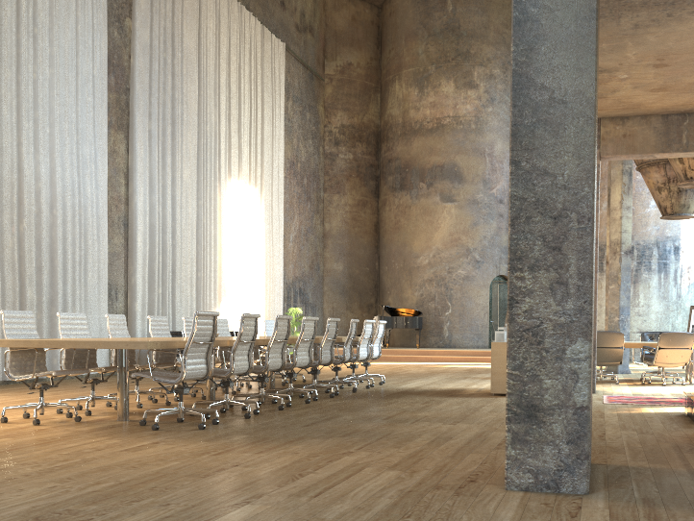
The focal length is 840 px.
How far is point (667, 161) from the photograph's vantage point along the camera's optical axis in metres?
19.9

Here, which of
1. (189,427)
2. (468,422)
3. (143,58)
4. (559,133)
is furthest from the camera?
(143,58)

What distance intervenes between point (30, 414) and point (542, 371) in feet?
19.0

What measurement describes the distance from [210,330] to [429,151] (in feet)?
64.9

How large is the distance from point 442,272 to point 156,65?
1185cm

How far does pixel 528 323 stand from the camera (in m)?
4.52

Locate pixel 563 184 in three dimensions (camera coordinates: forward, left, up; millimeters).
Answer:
(4527, -1150, 400)

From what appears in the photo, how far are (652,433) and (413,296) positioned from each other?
19.3 m

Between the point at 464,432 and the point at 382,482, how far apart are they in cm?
254

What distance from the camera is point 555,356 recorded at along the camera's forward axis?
446 cm

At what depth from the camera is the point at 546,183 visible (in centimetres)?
455

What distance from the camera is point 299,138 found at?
25.5 meters

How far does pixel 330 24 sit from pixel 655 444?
77.6 feet

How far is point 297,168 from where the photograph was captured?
2529 cm

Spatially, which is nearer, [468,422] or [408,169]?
[468,422]

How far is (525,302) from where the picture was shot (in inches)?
178

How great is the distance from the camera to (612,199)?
17840 millimetres

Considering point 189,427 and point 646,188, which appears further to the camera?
point 646,188

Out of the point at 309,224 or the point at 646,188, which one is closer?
the point at 646,188

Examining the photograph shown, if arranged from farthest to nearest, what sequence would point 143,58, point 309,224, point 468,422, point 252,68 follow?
point 309,224 > point 252,68 > point 143,58 > point 468,422

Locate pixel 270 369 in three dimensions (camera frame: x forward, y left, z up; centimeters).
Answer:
(916, 83, -119)

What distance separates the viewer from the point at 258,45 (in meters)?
22.2

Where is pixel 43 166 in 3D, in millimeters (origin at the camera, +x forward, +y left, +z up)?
(13719, 4764, 1445)
